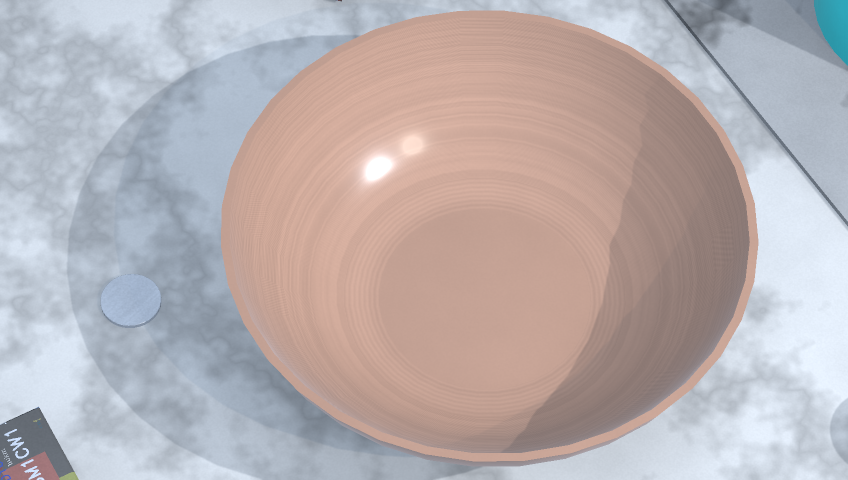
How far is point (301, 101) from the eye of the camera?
0.980 metres

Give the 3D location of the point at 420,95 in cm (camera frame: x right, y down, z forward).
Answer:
(-0.1, -5.2, 100.5)

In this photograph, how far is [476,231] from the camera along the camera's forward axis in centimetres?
100.0

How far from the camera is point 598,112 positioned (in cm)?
100.1

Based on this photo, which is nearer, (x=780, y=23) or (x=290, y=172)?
(x=290, y=172)

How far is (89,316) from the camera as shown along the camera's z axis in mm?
983

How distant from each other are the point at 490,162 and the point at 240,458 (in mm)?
147

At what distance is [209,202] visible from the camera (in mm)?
1010

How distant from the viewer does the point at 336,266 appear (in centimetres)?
98.7

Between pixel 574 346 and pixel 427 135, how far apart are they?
0.318 feet

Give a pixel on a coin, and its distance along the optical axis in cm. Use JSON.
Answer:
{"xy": [130, 301], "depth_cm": 98.4}

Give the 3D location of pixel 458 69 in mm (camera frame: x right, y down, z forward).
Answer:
(12, -62, 1004)

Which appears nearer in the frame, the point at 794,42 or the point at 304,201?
the point at 304,201

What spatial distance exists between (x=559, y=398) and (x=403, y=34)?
142mm

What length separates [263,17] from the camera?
1.056m

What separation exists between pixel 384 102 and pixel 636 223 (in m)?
0.100

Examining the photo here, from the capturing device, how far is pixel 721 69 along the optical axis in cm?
104.6
